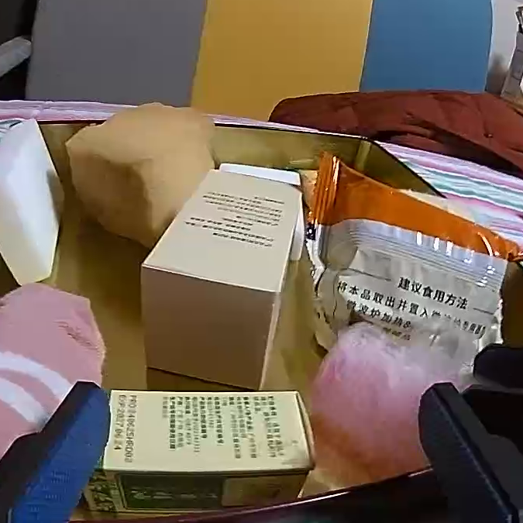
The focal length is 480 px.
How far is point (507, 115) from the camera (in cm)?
65.5
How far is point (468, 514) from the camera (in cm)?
7.9
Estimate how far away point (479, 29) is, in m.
1.079
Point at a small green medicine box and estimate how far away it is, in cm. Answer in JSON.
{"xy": [196, 447], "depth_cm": 12.9}
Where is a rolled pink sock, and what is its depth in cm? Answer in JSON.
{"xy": [18, 373], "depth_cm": 12.2}
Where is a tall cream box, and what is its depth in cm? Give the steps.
Pixel: (224, 287)
Endpoints: (146, 256), (282, 292)
Span in the image = sqrt((282 - 146)**2 + (292 - 256)**2) = 141 px
Physical span ~ 5.0 cm
Distance = focal length * physical span / span in the image = 480 * 5.0 / 141 = 17.0 cm
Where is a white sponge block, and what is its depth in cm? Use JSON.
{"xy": [18, 201], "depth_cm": 20.2}
